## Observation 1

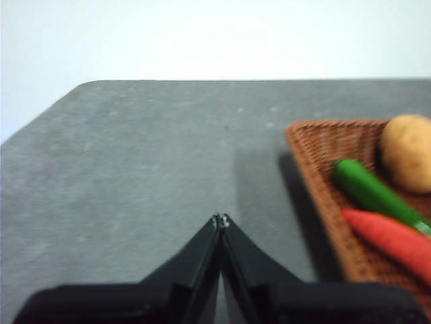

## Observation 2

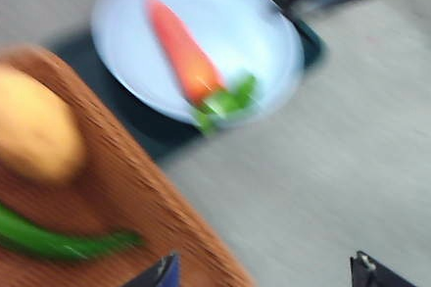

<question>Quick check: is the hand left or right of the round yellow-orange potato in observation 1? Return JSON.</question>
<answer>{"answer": "left"}</answer>
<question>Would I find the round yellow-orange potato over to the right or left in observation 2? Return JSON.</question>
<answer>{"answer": "left"}</answer>
